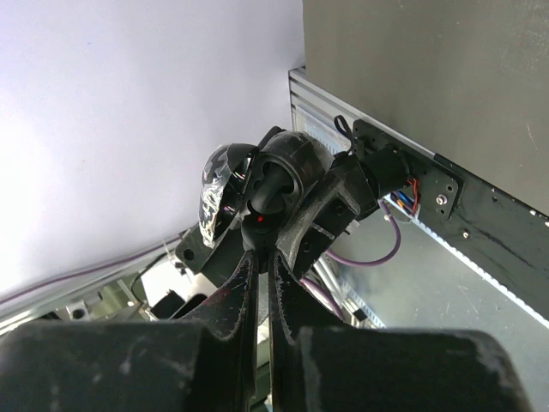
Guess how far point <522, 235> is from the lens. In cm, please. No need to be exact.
It's about 36 cm away.
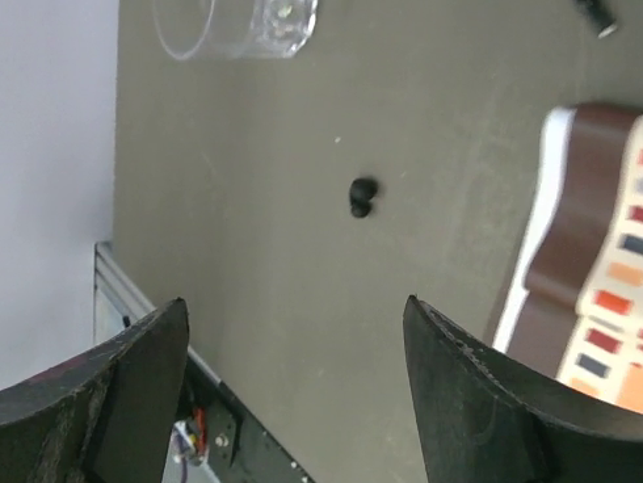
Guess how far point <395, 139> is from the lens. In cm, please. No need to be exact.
It's about 33 cm away.
